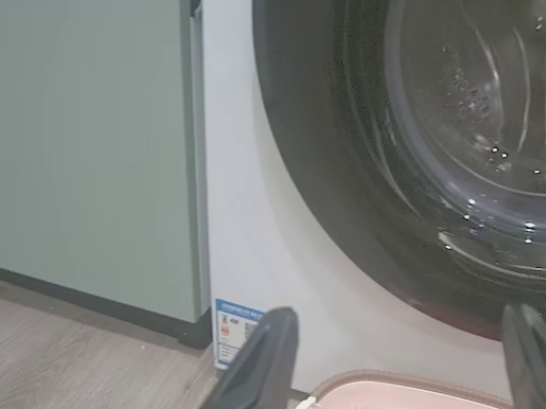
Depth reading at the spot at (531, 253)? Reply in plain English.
In camera coordinates, the spot at (531, 253) has a depth of 17.2 inches.
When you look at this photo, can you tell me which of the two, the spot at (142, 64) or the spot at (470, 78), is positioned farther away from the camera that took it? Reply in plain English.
Between the spot at (142, 64) and the spot at (470, 78), the greater distance from the camera belongs to the spot at (142, 64).
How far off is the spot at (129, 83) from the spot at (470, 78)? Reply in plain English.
The Euclidean distance from the spot at (470, 78) to the spot at (129, 83) measures 12.6 inches.
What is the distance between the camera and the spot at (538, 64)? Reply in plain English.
In camera coordinates, the spot at (538, 64) has a depth of 16.6 inches.
